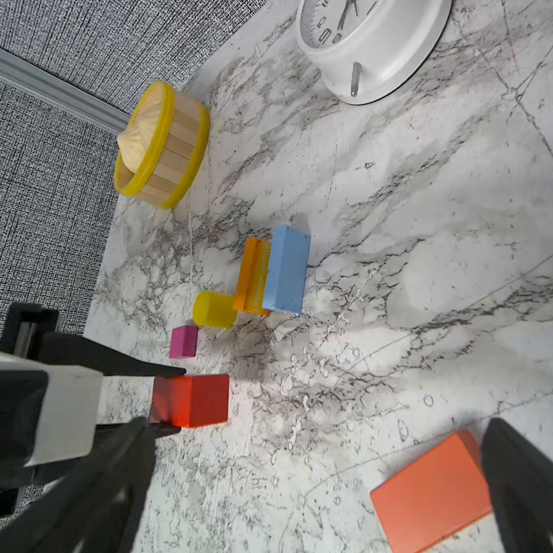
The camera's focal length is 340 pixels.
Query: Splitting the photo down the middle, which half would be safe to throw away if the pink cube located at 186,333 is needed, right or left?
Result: right
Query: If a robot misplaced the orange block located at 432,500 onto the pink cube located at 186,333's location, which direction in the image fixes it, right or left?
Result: right
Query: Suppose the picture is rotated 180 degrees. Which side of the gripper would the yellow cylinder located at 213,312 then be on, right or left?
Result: right
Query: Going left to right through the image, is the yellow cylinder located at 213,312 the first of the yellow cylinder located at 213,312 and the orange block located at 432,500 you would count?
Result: yes
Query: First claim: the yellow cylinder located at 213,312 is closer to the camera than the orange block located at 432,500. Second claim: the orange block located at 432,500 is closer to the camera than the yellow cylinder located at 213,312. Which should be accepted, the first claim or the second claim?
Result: the second claim
